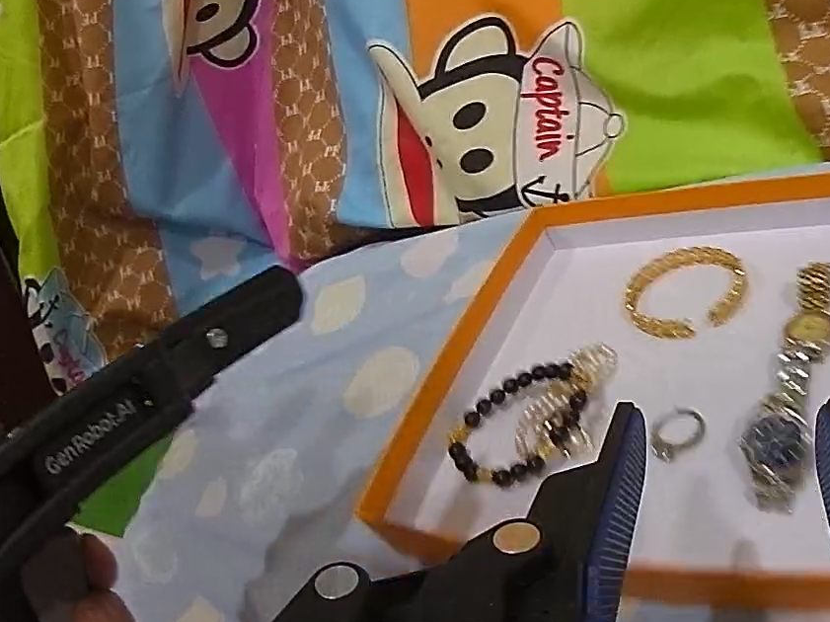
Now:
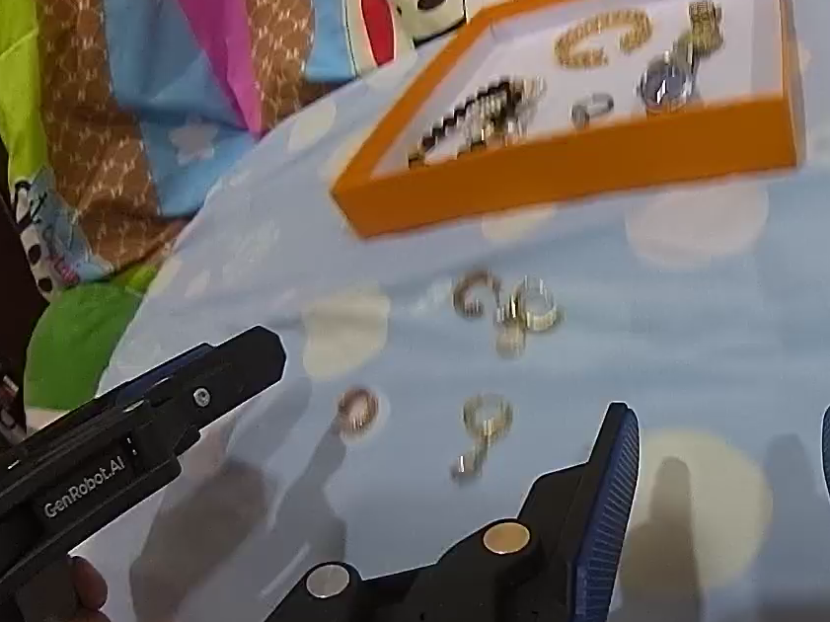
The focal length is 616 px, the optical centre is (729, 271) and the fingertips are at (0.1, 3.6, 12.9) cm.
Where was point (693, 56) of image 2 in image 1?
[805, 362]
